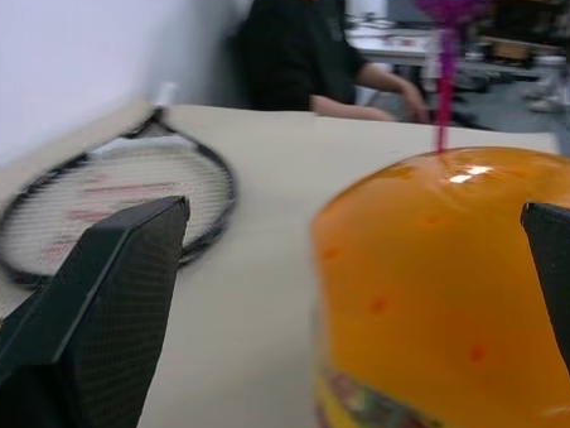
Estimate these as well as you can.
The spot at (42,222) lies at roughly 556 mm from the camera.
The spot at (42,347) lies at roughly 60 mm from the camera.
The spot at (537,246) lies at roughly 96 mm from the camera.
The spot at (95,258) lies at roughly 72 mm from the camera.
The spot at (135,316) lies at roughly 77 mm from the camera.
The spot at (438,184) lies at roughly 166 mm from the camera.
